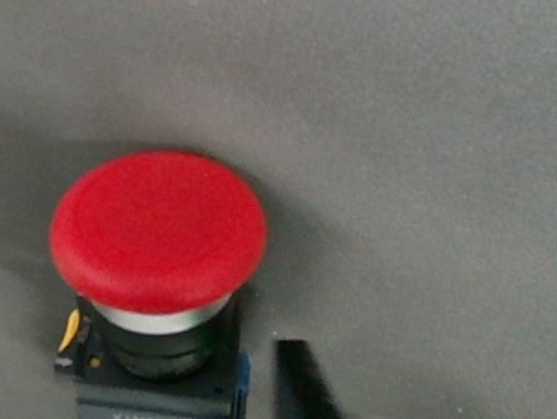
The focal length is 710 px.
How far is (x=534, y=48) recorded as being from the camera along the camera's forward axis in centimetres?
12.3

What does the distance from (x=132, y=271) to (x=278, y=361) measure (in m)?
0.05

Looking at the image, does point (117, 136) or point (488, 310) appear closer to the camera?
point (117, 136)

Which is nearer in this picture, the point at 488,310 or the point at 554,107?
the point at 554,107

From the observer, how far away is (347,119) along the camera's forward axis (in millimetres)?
132

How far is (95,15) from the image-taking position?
0.12 m

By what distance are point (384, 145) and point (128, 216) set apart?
0.05 meters

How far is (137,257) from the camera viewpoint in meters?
0.12

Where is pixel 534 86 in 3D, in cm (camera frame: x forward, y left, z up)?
(12.7, -4.3, 2.1)

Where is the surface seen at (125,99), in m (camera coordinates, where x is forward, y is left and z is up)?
(0.130, 0.029, 0.021)

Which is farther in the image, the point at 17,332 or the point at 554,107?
the point at 17,332

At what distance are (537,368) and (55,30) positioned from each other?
0.411 feet

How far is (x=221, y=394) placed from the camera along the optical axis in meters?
0.14

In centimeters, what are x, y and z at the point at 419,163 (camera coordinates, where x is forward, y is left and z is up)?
(13.7, -2.6, 0.9)

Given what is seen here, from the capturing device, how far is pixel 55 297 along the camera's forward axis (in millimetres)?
163

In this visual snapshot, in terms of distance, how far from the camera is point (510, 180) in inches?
5.46

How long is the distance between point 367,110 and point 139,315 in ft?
0.18

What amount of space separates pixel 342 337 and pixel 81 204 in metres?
0.07

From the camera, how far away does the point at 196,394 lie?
14.0 centimetres

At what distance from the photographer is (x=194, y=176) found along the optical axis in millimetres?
132

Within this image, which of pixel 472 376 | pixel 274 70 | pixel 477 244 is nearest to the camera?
pixel 274 70

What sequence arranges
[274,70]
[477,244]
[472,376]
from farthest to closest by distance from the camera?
[472,376]
[477,244]
[274,70]
